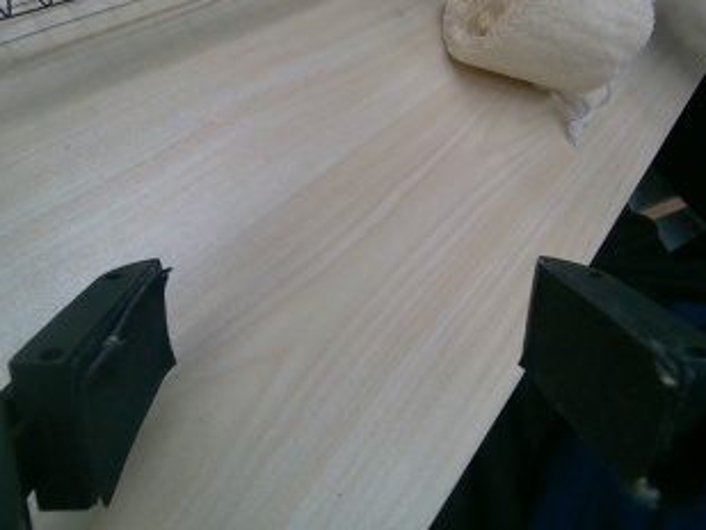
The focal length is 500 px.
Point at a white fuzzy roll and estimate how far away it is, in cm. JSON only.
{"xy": [554, 33], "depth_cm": 21.9}
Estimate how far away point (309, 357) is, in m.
0.16
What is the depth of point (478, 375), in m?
0.18
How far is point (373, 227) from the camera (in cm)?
18.8
